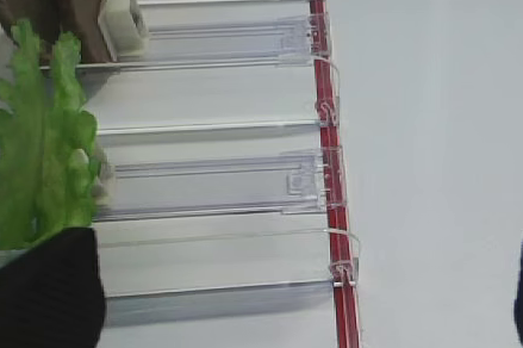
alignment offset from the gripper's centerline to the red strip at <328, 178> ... 10 mm to the right, then 79 mm down
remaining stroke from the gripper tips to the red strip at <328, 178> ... 202 mm
